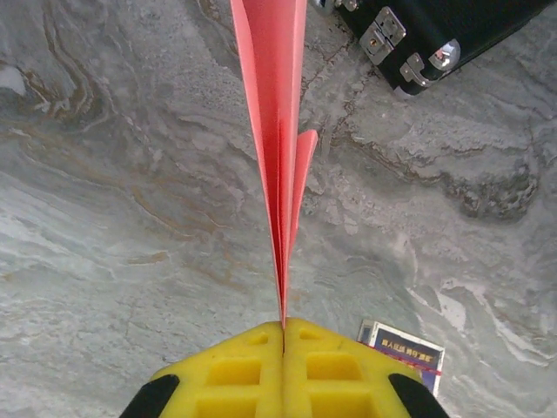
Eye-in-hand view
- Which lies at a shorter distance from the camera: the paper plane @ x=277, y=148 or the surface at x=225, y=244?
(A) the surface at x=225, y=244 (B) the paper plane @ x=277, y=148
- B
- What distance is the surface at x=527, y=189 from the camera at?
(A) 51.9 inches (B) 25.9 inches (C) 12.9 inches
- C
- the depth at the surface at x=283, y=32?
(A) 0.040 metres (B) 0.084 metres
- B
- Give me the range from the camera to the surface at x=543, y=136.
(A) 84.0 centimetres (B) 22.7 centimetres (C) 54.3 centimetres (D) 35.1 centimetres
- D
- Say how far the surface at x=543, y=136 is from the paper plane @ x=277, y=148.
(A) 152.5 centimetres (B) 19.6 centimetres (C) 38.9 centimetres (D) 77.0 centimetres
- C
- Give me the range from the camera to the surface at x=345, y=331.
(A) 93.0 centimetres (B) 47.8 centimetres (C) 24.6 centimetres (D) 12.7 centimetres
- C
